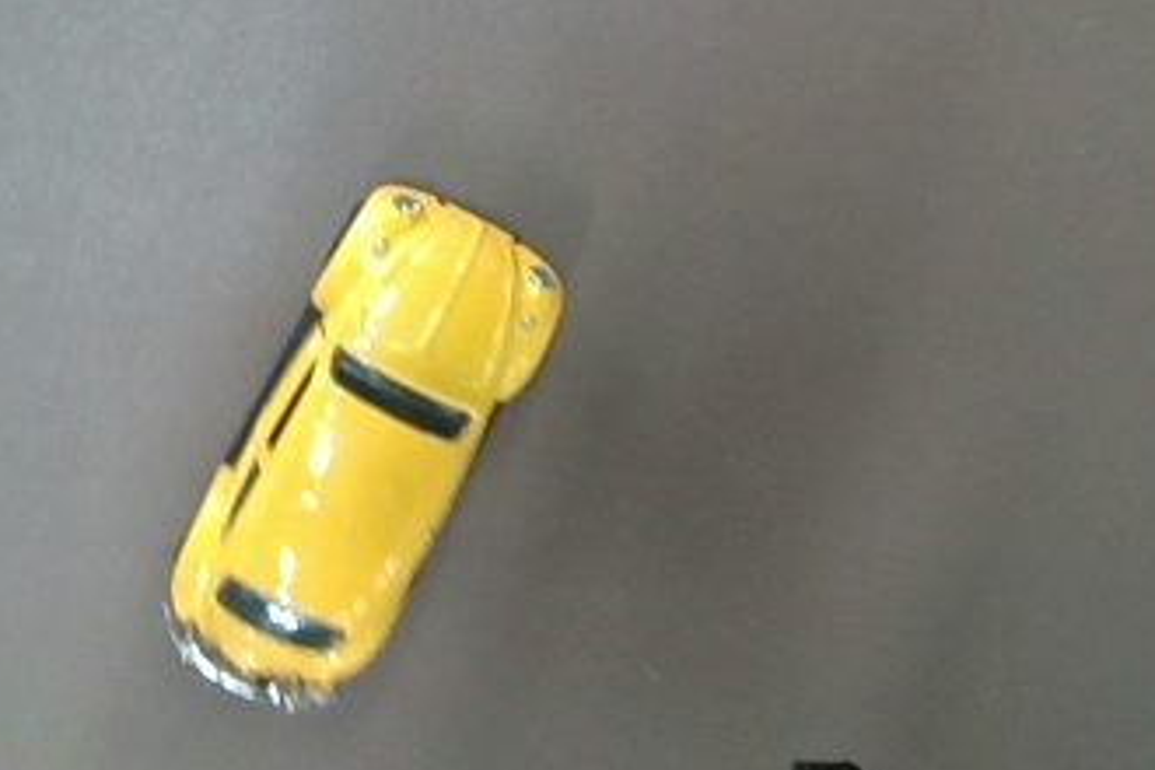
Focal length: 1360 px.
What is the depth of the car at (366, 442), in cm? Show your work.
Actual size ≈ 11.3 cm
Opposite edges: (236, 695), (482, 219)
Size in the image = √((482 - 236)² + (695 - 219)²) = 536 px
Depth = focal length · actual size / size in the image = 1360 · 11.3 / 536 = 28.7 cm
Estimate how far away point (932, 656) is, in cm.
30.9
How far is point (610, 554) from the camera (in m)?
0.299
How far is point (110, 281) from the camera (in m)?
0.282
